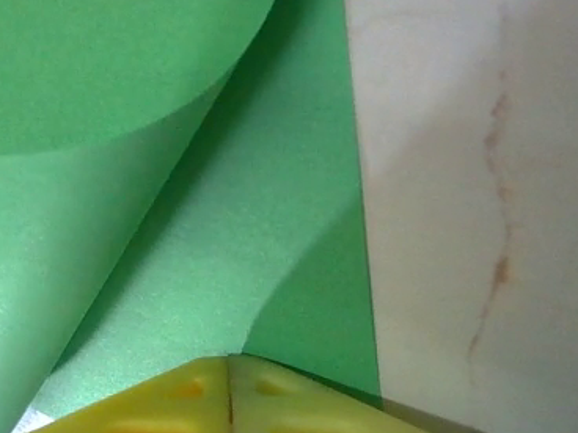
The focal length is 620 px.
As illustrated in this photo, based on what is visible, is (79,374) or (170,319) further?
(79,374)

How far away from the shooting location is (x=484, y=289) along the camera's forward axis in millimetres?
66

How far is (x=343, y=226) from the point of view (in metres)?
0.071

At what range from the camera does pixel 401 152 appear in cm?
6.3

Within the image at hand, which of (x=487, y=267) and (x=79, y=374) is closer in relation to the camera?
(x=487, y=267)

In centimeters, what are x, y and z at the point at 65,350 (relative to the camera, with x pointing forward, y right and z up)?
(11.7, -4.3, -2.6)

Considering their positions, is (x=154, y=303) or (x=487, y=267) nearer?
(x=487, y=267)

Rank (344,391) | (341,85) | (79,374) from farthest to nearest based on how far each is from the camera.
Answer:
(79,374)
(344,391)
(341,85)

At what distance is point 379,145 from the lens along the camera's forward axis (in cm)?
6.4

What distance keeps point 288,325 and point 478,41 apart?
0.147 feet

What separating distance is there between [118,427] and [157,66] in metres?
0.042

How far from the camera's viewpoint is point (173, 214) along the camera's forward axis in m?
0.084

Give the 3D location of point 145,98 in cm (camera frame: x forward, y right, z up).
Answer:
(7.4, -1.8, 1.5)

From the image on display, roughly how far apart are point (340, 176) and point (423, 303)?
0.017m

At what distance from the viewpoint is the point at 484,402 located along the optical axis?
73mm

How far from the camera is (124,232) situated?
0.089 metres

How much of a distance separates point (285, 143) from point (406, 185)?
14 mm

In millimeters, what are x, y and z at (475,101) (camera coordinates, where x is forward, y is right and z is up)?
(57, 17, 10)

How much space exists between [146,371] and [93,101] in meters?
0.050

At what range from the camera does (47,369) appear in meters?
0.114

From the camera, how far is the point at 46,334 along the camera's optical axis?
0.335ft

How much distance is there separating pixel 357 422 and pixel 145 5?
0.054 meters

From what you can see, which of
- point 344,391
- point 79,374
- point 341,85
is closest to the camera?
point 341,85
